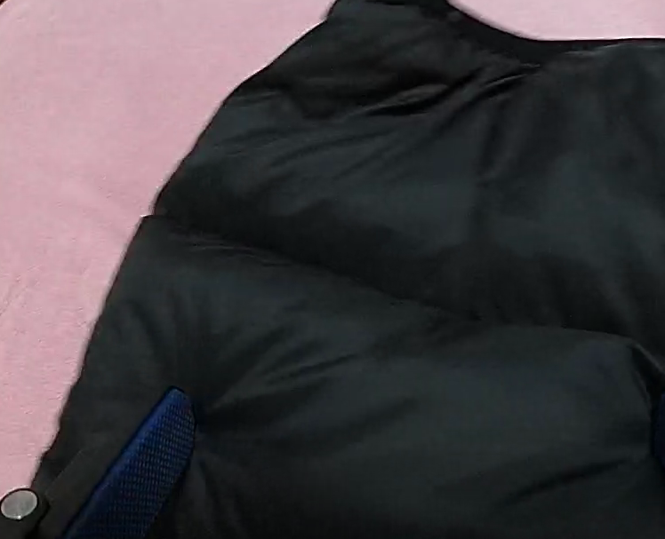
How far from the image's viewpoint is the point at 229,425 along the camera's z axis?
14.0 centimetres

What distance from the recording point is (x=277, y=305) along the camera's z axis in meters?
0.152

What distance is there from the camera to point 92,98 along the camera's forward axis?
0.996 ft

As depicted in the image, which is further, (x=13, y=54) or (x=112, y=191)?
(x=13, y=54)

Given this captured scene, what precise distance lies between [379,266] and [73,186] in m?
0.187

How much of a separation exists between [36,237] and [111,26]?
0.629 ft

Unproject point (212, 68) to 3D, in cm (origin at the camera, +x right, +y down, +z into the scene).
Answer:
(-7.0, -11.0, 28.8)

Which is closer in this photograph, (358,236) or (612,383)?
(612,383)

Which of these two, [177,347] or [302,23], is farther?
[302,23]

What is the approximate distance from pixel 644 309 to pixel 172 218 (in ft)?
0.507

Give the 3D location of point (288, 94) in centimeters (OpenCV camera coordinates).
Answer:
(-1.8, -6.7, 20.5)

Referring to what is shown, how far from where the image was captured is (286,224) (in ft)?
0.557

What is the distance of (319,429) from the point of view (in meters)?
0.131

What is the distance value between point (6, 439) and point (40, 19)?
38.0 cm

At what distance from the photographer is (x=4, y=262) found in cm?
24.5

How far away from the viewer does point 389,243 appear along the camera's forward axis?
157 mm

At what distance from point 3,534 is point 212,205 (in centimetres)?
13.2

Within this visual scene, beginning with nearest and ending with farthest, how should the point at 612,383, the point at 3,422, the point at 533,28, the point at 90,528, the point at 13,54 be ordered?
the point at 90,528 → the point at 612,383 → the point at 3,422 → the point at 533,28 → the point at 13,54

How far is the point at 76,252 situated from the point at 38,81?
187 mm

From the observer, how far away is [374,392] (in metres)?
0.132

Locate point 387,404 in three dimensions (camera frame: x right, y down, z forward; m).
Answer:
(0.013, 0.033, 0.129)

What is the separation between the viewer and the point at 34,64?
356 mm

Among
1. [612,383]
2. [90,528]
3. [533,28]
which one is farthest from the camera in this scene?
[533,28]
